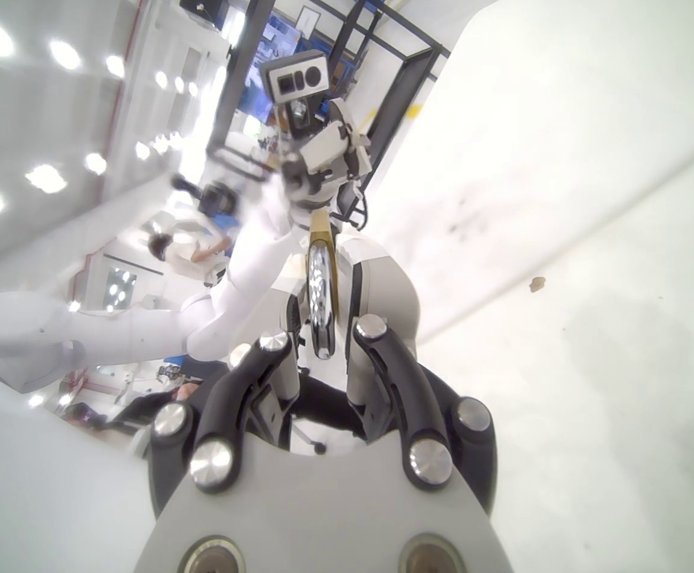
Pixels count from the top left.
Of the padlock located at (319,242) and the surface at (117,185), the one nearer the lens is the padlock located at (319,242).
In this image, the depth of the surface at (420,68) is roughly 1.180 m.
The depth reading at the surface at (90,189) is 3.794 m.
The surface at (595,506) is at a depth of 0.165 m.
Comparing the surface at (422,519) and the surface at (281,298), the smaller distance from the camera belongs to the surface at (422,519).
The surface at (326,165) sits 0.247 m from the camera.
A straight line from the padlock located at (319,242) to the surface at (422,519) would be 0.091 m long.
